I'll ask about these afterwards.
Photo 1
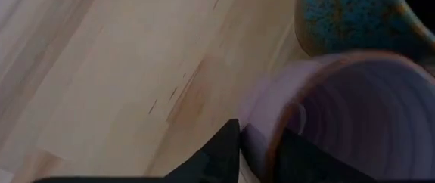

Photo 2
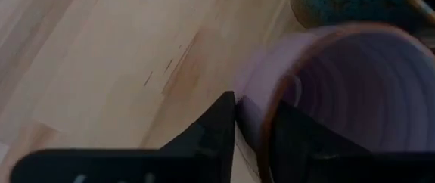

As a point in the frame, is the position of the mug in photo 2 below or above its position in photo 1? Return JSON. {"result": "above"}
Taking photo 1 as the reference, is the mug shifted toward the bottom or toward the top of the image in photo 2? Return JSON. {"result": "toward the top"}
